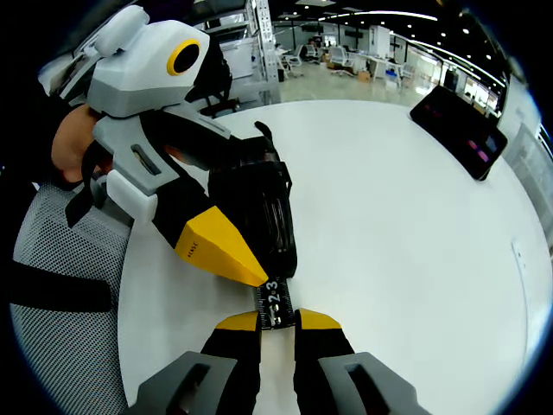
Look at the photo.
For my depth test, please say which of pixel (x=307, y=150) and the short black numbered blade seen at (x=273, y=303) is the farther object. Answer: pixel (x=307, y=150)
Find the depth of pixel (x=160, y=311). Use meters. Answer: ~0.129 m
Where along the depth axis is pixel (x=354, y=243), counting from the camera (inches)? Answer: ~5.8 in
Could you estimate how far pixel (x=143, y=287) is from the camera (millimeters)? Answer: ~144 mm
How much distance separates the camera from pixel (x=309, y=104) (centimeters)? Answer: ~33.0 cm
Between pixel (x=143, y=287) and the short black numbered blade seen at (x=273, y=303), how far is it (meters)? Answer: ~0.143 m
